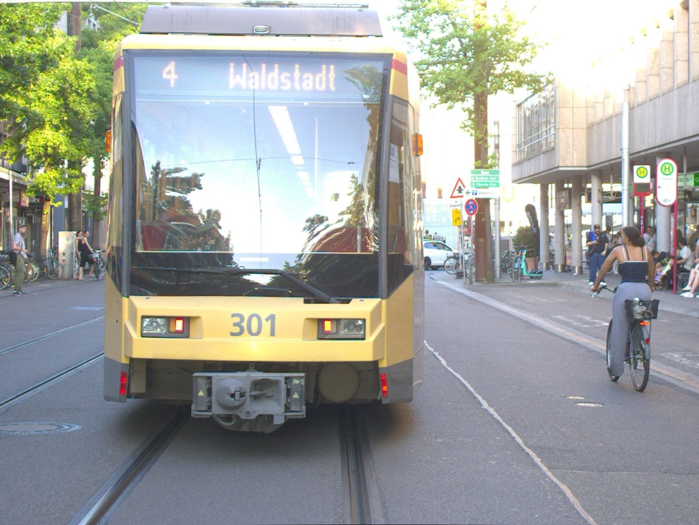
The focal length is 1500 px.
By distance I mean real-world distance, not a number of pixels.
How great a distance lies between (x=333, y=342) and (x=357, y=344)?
0.17 metres

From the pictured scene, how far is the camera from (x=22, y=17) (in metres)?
35.8

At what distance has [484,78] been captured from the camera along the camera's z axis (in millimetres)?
49289

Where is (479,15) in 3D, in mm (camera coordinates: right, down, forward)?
(4292, -8068, 49346)

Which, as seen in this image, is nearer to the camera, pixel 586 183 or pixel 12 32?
pixel 12 32

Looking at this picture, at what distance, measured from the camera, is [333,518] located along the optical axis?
324 inches

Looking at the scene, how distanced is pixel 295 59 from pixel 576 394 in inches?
242

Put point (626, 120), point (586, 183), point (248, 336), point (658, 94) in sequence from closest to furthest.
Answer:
point (248, 336), point (658, 94), point (626, 120), point (586, 183)

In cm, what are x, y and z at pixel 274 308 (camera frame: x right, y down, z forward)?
(-50, 31, 1004)

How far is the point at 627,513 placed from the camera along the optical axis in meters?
8.54

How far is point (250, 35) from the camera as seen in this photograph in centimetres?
1107

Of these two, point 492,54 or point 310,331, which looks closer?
point 310,331

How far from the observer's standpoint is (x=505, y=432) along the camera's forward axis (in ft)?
39.4

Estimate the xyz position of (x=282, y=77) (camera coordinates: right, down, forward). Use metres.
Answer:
(-0.48, -1.32, 10.72)

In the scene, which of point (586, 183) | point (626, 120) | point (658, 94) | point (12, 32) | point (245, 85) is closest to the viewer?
point (245, 85)

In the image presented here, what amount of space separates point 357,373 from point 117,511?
277 centimetres

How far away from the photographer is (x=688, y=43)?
133 ft

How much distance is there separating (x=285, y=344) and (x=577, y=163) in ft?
144

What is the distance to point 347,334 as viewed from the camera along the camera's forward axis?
1009cm

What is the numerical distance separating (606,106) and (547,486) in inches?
1746

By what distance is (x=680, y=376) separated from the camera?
18004mm

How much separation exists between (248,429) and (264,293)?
91cm

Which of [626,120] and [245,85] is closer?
[245,85]
